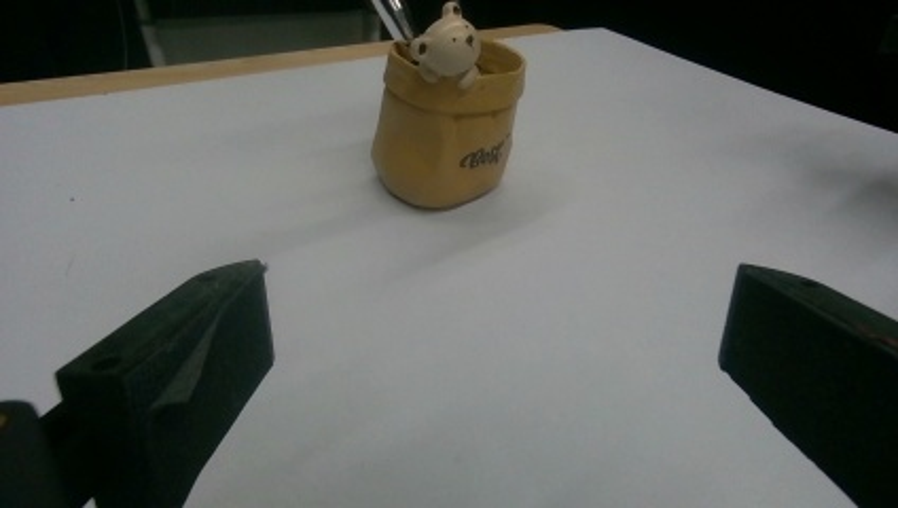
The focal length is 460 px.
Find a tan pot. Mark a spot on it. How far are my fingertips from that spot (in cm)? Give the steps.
Where the fingertips would meet: pixel (488, 285), depth ~ 11.4 cm
Tan pot: pixel (441, 149), depth ~ 24.1 cm
Ahead = object depth - fingertip depth = 24.1 - 11.4 = 12.7 cm
Right of the fingertips ~ -1.4 cm
Down from the fingertips ~ -6.3 cm
Total distance = sqrt(ahead**2 + right**2 + down**2) = sqrt(12.7**2 + (-1.4)**2 + (-6.3)**2) = 14.2 cm
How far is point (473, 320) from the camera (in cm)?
20.8
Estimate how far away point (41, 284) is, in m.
0.20
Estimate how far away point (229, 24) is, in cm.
149.6
